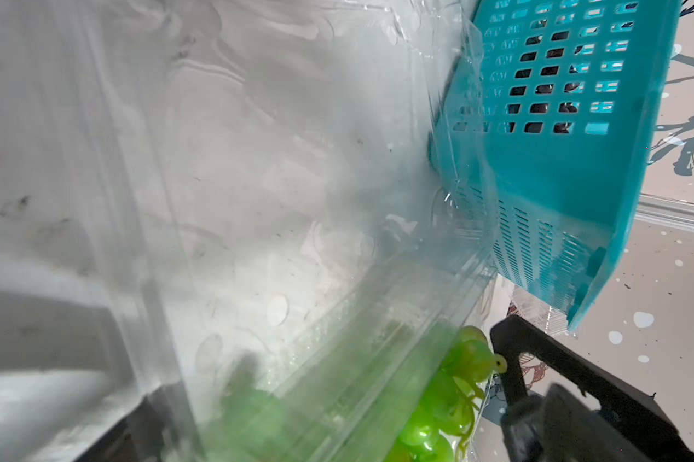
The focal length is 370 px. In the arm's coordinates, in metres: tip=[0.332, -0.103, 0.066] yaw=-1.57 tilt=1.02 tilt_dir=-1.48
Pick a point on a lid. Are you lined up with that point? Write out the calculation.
Lid: at (288, 155)
Spot straight below the gripper: (224, 324)
Offset right in the image ≈ 0.034 m
Offset up in the image ≈ 0.045 m
Image right, in the arm's axes = (cos(yaw), sin(yaw)) = (cos(-1.57), sin(-1.57)) = (0.001, -1.000)
Image up, in the arm's axes = (-sin(yaw), cos(yaw)) = (1.000, 0.001)
Move = offset right × image right + offset up × image up = 0.034 × (0.001, -1.000) + 0.045 × (1.000, 0.001) = (0.045, -0.034) m
Target = tip + move = (0.332, -0.103) + (0.045, -0.034) = (0.377, -0.137) m
Length of the move = √(0.045² + (-0.034)²) = 0.056 m
Lined up (within 0.02 m)? 0.056 ≥ 0.02, so no
